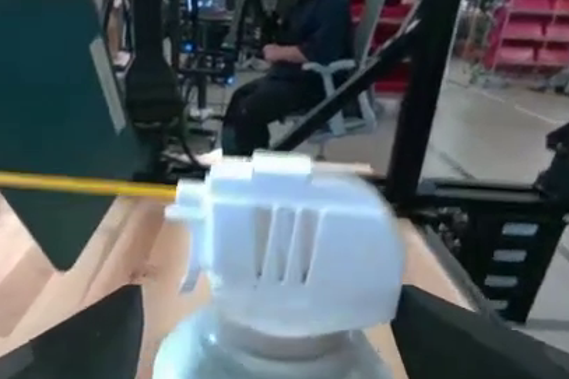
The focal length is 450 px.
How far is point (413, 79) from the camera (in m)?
0.584
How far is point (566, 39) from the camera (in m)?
5.423
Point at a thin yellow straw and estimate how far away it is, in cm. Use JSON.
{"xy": [4, 179], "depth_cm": 21.7}
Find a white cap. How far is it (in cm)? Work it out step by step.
Location: (297, 249)
Edge pixels: (272, 153), (300, 335)
Span in pixels = √((300 − 272)² + (335 − 153)²) = 184 px
True span ≈ 4.4 cm
Distance = focal length × true span ÷ span in pixels = 450 × 4.4 ÷ 184 = 10.8 cm
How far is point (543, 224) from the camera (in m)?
0.661
